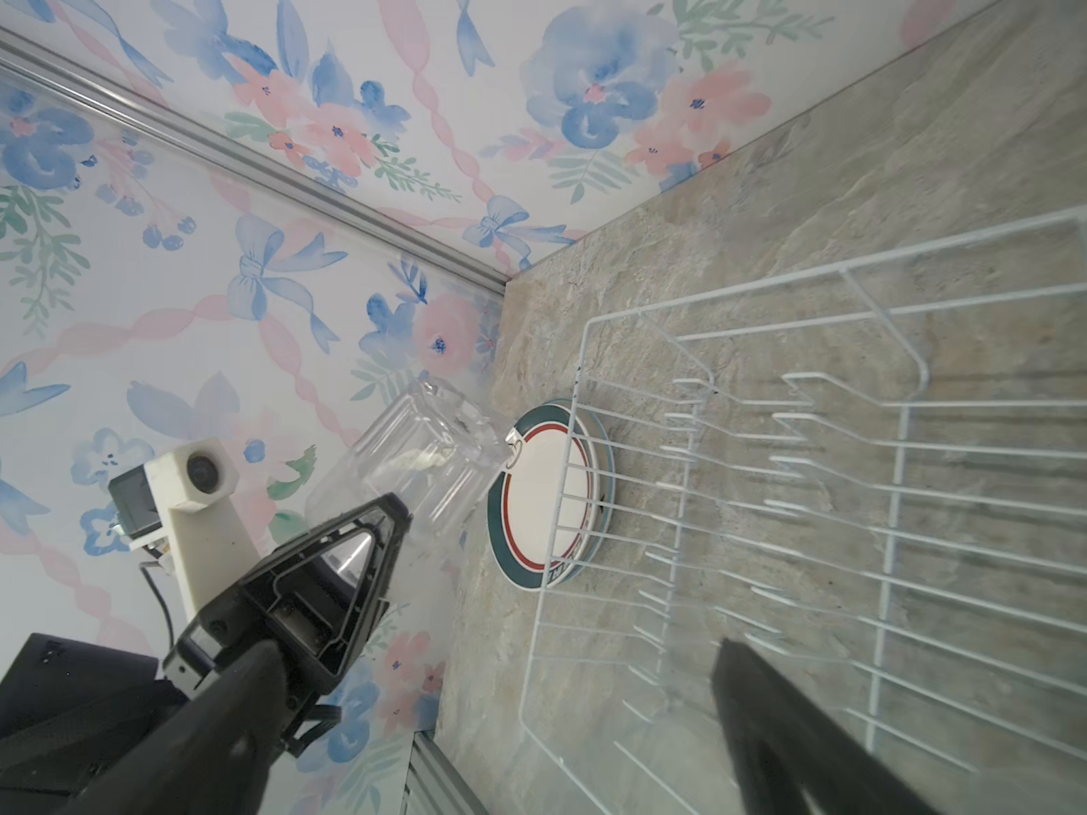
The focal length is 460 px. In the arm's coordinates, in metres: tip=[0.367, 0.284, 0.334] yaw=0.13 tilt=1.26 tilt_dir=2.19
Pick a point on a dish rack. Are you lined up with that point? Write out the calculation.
Dish rack: at (880, 507)
Going straight down, the gripper lands at: (971, 681)
Gap right in the picture ≈ -0.007 m
Gap up in the picture ≈ 0.093 m
Picture right, in the arm's axes = (cos(yaw), sin(yaw)) = (cos(0.13), sin(0.13)) = (0.992, 0.130)
Picture up, in the arm's axes = (-sin(yaw), cos(yaw)) = (-0.130, 0.992)
Move = gap right * picture right + gap up * picture up = -0.007 * (0.992, 0.130) + 0.093 * (-0.130, 0.992) = (-0.019, 0.091) m
Goal = tip + move = (0.367, 0.284) + (-0.019, 0.091) = (0.348, 0.375) m
Distance to move = sqrt((-0.019)^2 + 0.091^2) = 0.093 m
Lined up (within 0.02 m)? 0.093 >= 0.02, so no
